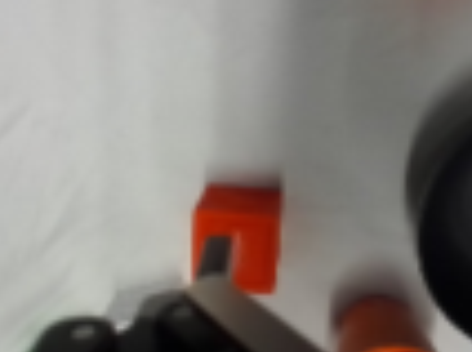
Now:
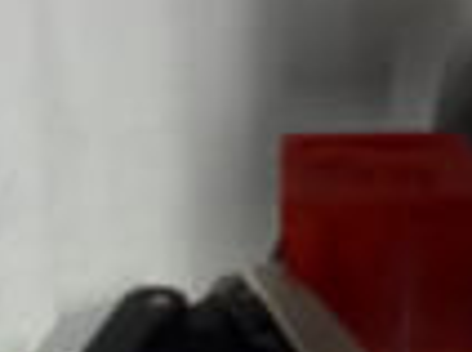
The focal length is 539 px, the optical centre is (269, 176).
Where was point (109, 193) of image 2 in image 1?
[156, 201]
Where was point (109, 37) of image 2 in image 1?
[160, 84]
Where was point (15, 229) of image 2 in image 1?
[84, 225]
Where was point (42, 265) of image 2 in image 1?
[103, 252]
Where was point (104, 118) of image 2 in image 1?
[155, 144]
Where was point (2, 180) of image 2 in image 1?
[75, 188]
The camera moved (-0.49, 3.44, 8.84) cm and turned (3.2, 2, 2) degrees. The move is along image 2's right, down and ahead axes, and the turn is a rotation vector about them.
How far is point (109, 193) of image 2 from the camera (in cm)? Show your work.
Same point in image 1: (156, 201)
Lens distortion: small
With the camera's turn undone = (156, 201) rotated by (-3.2, -2, -2) degrees = (137, 236)
Disparity in y = 236 - 193 = 43 px
Pixels from centre = 236 - 176 = 60 px
Depth = (focal length * move down - pixels from centre * move ahead) / disparity = (539 * 3.44 - 60 * 8.84) / 43 = (1854.16 - 530.4) / 43 = 1323.76 / 43 = 30.8 cm
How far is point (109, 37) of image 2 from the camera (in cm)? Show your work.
Same point in image 1: (160, 84)
Lens distortion: small
With the camera's turn undone = (160, 84) rotated by (-3.2, -2, -2) degrees = (139, 118)
Disparity in y = 118 - 37 = 81 px
Pixels from centre = 118 - 176 = -58 px
Depth = (focal length * move down - pixels from centre * move ahead) / disparity = (539 * 3.44 - (-58) * 8.84) / 81 = (1854.16 - (-512.72)) / 81 = 2366.88 / 81 = 29.2 cm
